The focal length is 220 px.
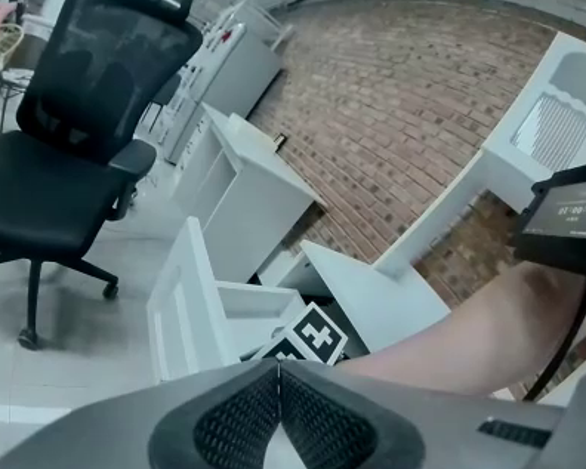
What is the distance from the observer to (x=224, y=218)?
3.309 ft

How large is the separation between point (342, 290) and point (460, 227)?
73.1 cm

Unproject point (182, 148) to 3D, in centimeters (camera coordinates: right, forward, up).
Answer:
(-112.4, 209.3, 90.6)

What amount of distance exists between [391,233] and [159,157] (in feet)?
7.439

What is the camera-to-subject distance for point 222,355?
165mm

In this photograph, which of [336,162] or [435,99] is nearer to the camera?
[435,99]

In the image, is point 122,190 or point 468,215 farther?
point 468,215

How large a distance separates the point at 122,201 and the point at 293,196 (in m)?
0.763

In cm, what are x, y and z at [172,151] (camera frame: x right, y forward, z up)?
(-122.6, 206.1, 87.4)

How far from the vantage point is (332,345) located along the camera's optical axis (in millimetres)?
239

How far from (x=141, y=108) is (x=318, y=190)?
3.354 ft

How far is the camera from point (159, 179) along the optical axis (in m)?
1.737

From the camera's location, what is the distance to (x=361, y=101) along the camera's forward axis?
130.1 centimetres

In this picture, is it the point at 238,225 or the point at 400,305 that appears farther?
the point at 238,225

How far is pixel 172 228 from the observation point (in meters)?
1.387

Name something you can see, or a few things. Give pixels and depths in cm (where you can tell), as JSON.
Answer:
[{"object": "drawer", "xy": [196, 304], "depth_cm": 21.1}, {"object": "black office chair", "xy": [56, 139]}]

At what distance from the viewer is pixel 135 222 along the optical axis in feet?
3.912

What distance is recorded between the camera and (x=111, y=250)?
92.9 cm
